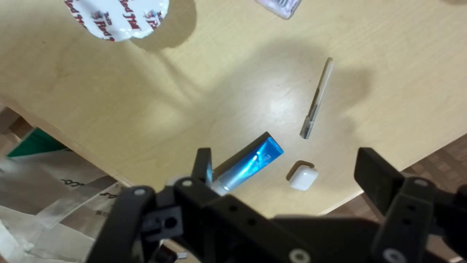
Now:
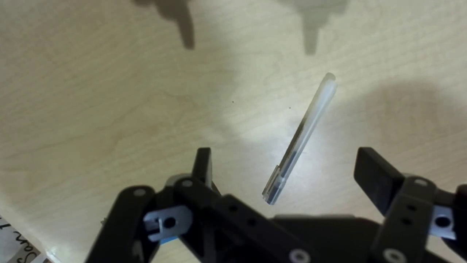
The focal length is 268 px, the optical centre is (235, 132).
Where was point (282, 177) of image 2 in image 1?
[311, 121]
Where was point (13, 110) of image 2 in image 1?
[147, 122]
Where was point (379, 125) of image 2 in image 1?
[359, 78]
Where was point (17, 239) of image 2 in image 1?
hidden
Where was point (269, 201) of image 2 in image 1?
[304, 137]
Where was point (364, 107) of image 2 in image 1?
[349, 70]
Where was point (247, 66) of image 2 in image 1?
[284, 64]
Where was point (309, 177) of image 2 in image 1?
[325, 117]
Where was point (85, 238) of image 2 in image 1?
hidden
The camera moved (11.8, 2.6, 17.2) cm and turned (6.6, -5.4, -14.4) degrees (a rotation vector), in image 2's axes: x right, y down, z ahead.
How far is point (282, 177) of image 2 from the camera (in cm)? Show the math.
In image 1: (311, 121)
Lens distortion: small
Without the rotation = (311, 121) rotated by (-6.6, 5.4, 14.4) degrees = (336, 175)
Disparity in x = 336 - 282 = 54 px
Pixels from centre = 336 - 235 = 101 px
Depth = (focal length · move right - pixels from centre · move ahead) / disparity = (268 · 11.8 - 101 · 17.2) / 54 = (3162.4 - 1737.2) / 54 = 1425.2 / 54 = 26.4 cm
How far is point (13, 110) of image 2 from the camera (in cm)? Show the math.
In image 1: (147, 122)
Lens distortion: small
Without the rotation = (147, 122) rotated by (-6.6, 5.4, 14.4) degrees = (175, 135)
Disparity in x = 175 - 13 = 162 px
Pixels from centre = 175 - 235 = -60 px
Depth = (focal length · move right - pixels from centre · move ahead) / disparity = (268 · 11.8 - (-60) · 17.2) / 162 = (3162.4 - (-1032)) / 162 = 4194.4 / 162 = 25.9 cm
